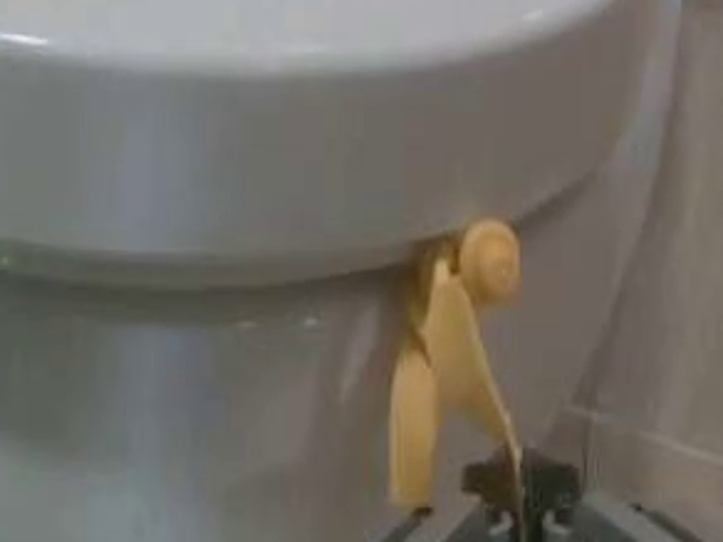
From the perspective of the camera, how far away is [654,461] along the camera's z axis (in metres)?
0.855

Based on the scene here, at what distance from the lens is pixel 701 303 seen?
0.802m

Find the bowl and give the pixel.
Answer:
[63, 407]

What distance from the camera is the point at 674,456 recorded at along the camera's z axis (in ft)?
2.812

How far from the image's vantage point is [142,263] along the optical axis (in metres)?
0.184

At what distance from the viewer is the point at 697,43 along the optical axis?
752mm

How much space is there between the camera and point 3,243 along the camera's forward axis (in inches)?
7.21

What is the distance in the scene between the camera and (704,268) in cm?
79.4
